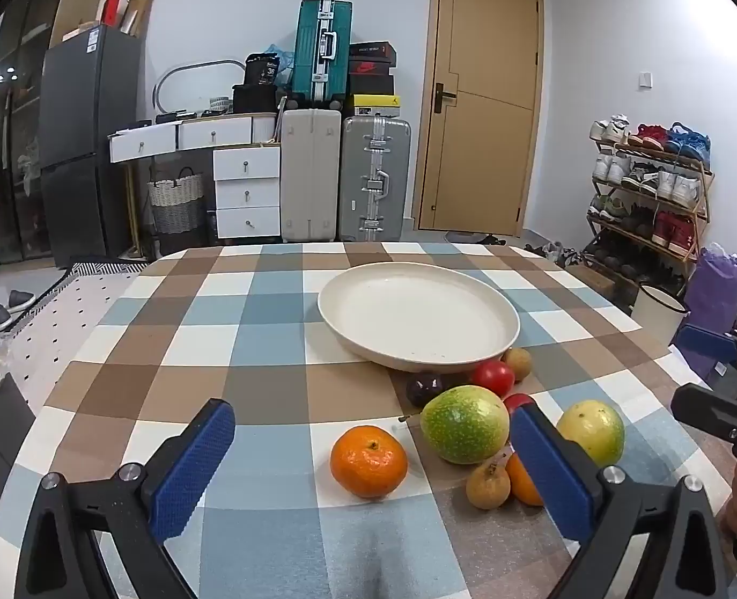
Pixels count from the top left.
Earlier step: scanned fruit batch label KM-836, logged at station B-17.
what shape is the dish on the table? Round and shallow
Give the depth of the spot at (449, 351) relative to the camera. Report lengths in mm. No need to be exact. 307 millimetres
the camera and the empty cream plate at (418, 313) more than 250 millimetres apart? Yes
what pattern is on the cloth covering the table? Blue, brown and white checks
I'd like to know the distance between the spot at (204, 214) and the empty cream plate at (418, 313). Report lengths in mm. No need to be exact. 2146 millimetres
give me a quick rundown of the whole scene A table in a room has fruit grouped near a dish, with two gripper arms with blue pads reaching in from the front. Behind it are stacked suitcases, a white desk with drawers, a dark fridge and a wooden door. A rack full of shoes stands on the right.
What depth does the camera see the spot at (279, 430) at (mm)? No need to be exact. 215 millimetres
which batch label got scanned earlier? KM-836
